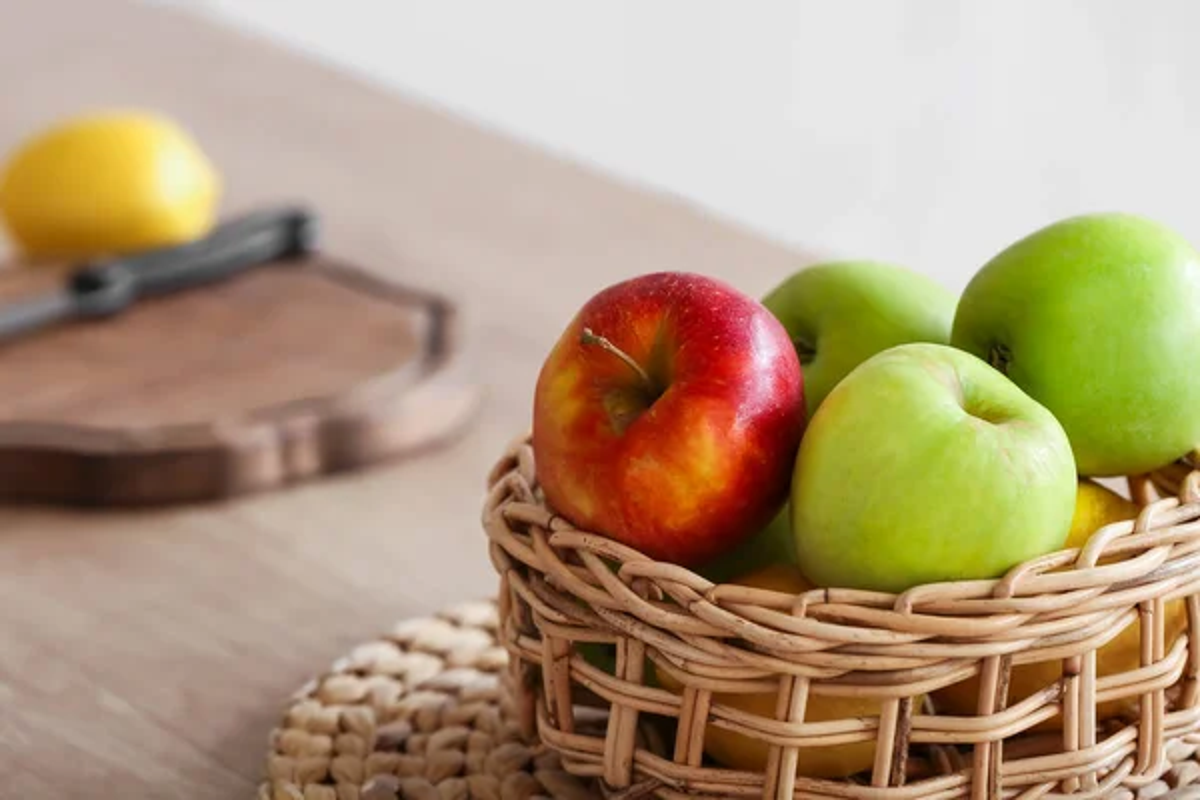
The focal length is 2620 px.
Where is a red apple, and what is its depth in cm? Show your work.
Location: (671, 417)
Edge pixels: (647, 555), (695, 275)
Size in pixels = √((695 − 647)² + (555 − 275)²) = 284 px
Actual size ≈ 7.3 cm
Depth = focal length × actual size / size in pixels = 2620 × 7.3 / 284 = 67.3 cm
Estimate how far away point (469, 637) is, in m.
0.834
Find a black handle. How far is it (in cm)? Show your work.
Location: (195, 261)
Edge pixels: (77, 297), (315, 223)
Size in pixels = √((315 − 77)² + (297 − 223)²) = 249 px
Actual size ≈ 10.6 cm
Depth = focal length × actual size / size in pixels = 2620 × 10.6 / 249 = 111.5 cm
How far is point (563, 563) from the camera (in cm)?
68.4
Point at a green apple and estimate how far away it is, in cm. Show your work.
Location: (929, 475)
Edge pixels: (793, 501), (1069, 449)
Size in pixels = √((1069 − 793)² + (501 − 449)²) = 281 px
Actual size ≈ 7.0 cm
Depth = focal length × actual size / size in pixels = 2620 × 7.0 / 281 = 65.3 cm
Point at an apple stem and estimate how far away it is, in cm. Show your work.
Location: (619, 355)
Edge pixels: (585, 331), (653, 383)
Size in pixels = √((653 − 585)² + (383 − 331)²) = 86 px
Actual size ≈ 2.2 cm
Depth = focal length × actual size / size in pixels = 2620 × 2.2 / 86 = 67.0 cm
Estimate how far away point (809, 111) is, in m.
1.504
